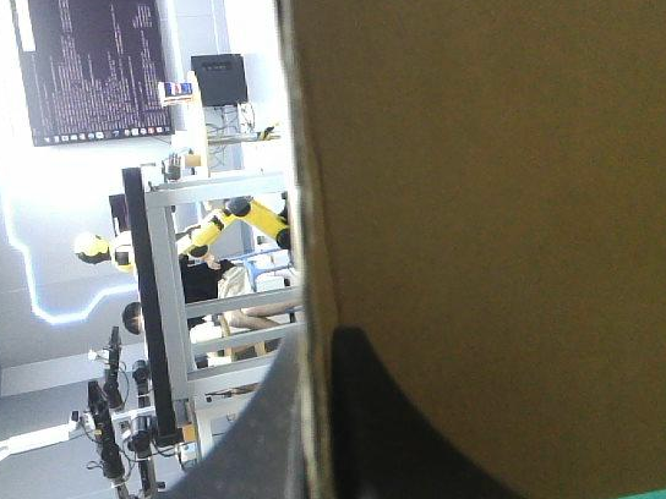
Compute the depth of the spot at pixel [283, 462] in camera coordinates.
[A] 7 cm
[B] 3 cm
A
Tell me how far into the scene the spot at pixel [143, 33] sits, measured from the camera.
[A] 455 cm
[B] 844 cm
[C] 1565 cm
A
Is the spot at pixel [118, 75] at less than 200 cm from the camera?
[A] Yes
[B] No
B
If I'm looking through this camera, how far away is the spot at pixel [121, 75]?
[A] 985 cm
[B] 456 cm
B
What's the z-distance of the spot at pixel [254, 56] from the camera?
[A] 457 cm
[B] 258 cm
A
What's the depth of the spot at pixel [192, 40] in this frame?
[A] 789 cm
[B] 469 cm
B
What is the distance between the camera and the spot at pixel [110, 306]?
[A] 319 cm
[B] 490 cm
B
